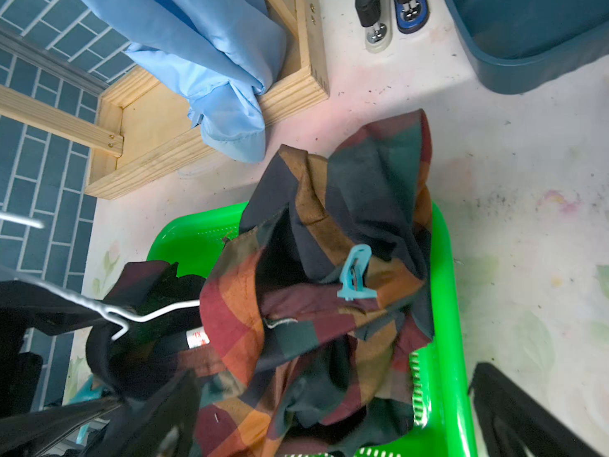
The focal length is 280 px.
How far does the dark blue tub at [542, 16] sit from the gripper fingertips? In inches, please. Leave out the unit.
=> 15.6
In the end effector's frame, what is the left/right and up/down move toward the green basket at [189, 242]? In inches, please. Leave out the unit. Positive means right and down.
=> (-7.5, +4.2)
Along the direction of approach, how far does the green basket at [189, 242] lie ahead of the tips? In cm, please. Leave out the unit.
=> 25.8
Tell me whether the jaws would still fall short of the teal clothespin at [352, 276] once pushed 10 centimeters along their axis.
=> No.
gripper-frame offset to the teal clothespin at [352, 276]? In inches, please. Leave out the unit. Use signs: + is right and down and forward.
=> (+0.5, +0.8, +3.1)
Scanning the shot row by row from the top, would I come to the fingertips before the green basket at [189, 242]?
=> No.
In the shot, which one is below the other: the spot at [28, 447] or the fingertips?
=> The spot at [28, 447].
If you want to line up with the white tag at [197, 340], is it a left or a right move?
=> left
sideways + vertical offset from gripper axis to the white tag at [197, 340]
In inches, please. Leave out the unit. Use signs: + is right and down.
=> (-3.9, +3.1)
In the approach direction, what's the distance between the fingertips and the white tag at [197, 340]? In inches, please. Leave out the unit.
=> 3.3
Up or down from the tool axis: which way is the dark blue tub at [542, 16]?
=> up
